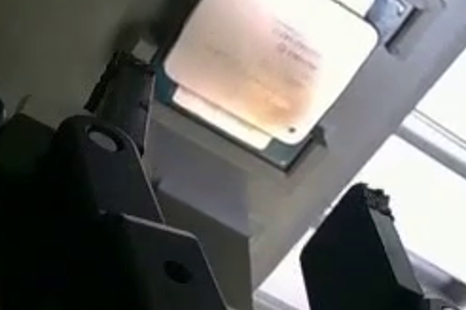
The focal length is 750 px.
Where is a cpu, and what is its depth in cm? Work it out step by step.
Position in the image: (273, 42)
Edges: (192, 12), (332, 103)
Apparent size = sqrt((332 - 192)**2 + (103 - 12)**2) = 167 px
Real size ~ 4.2 cm
Depth = focal length * real size / apparent size = 750 * 4.2 / 167 = 18.9 cm
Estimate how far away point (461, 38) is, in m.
0.20
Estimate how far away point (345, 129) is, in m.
0.21
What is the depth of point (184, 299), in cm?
8.2
